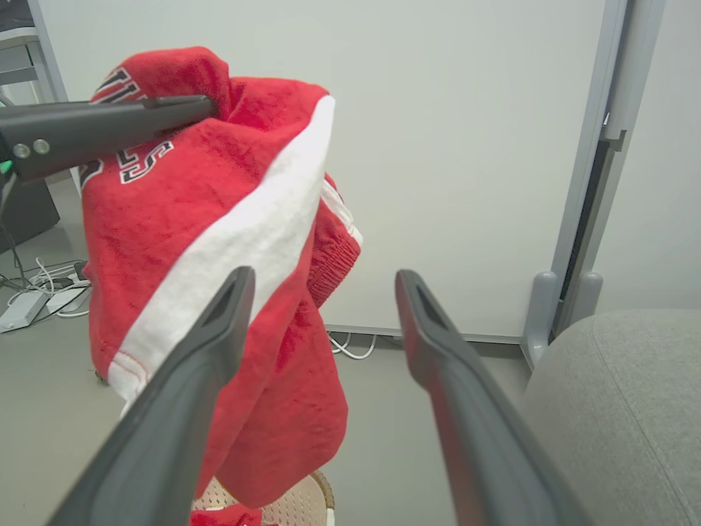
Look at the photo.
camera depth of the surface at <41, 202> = 178.0 cm
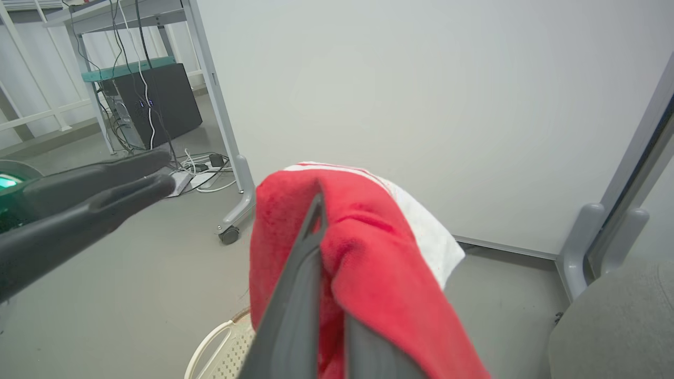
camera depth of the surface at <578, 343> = 33.2 cm
